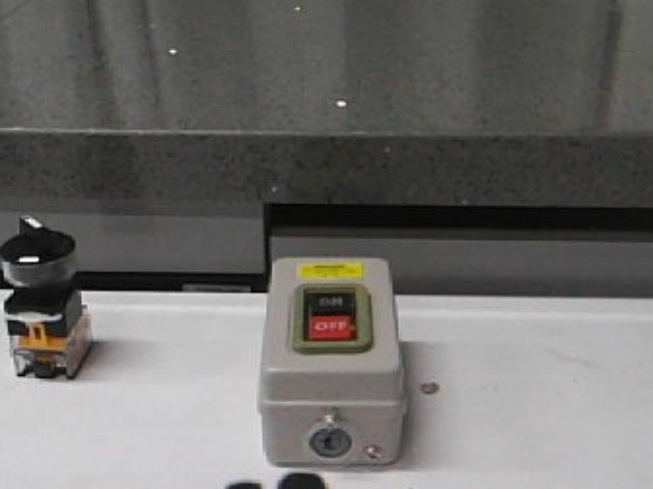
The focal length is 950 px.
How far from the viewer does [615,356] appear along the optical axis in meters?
0.470

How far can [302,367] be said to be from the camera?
370 mm

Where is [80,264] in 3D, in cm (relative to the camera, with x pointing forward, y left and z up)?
(53.3, 13.9, -1.1)

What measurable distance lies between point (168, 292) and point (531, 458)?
0.758ft

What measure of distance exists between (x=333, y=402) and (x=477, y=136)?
170 millimetres

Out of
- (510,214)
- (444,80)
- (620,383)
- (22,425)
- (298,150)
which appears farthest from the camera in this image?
(444,80)

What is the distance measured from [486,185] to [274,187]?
0.106 meters

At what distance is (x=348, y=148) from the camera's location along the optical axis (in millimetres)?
481

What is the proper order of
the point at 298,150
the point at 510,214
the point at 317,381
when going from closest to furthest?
the point at 317,381 < the point at 298,150 < the point at 510,214

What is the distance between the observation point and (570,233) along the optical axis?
51.7 centimetres

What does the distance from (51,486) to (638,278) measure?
323mm

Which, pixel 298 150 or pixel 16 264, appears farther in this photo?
pixel 298 150

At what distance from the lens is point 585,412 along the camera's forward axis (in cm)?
42.8

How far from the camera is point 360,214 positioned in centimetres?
52.9

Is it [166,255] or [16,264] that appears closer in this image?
[16,264]

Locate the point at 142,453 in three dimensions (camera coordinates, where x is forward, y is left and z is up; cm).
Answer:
(39.9, 7.8, -8.9)

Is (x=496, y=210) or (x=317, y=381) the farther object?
(x=496, y=210)

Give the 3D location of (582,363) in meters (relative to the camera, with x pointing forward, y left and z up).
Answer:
(0.463, -0.121, -0.057)

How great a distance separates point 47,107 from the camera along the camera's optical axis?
515 mm

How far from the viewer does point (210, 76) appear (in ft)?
1.869

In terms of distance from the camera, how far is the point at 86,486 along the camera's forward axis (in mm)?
379

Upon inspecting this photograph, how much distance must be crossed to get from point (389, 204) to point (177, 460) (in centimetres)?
20.1

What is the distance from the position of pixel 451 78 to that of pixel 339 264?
172mm
